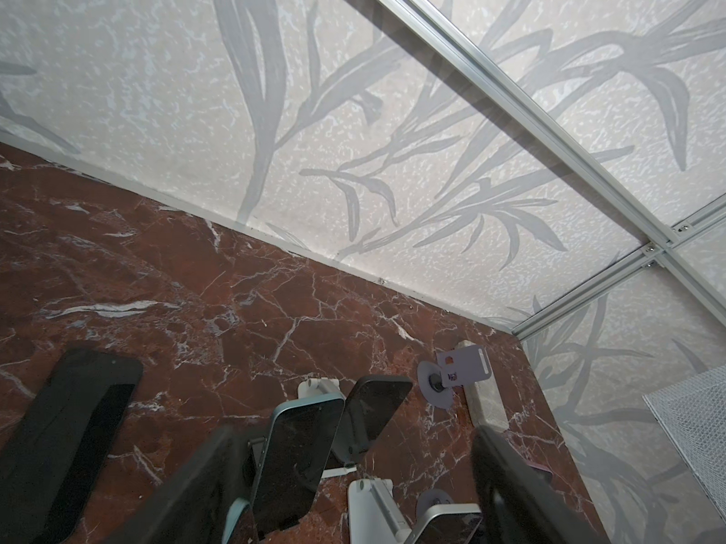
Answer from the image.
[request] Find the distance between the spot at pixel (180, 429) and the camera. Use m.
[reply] About 0.316 m
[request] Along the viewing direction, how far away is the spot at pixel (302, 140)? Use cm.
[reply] About 47.2 cm
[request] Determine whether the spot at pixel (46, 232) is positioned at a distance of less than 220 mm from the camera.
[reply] Nope
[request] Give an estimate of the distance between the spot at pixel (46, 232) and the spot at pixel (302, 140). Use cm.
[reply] About 34.2 cm
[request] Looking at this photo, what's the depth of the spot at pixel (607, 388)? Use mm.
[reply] About 718 mm
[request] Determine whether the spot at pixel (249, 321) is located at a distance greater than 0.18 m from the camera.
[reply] Yep
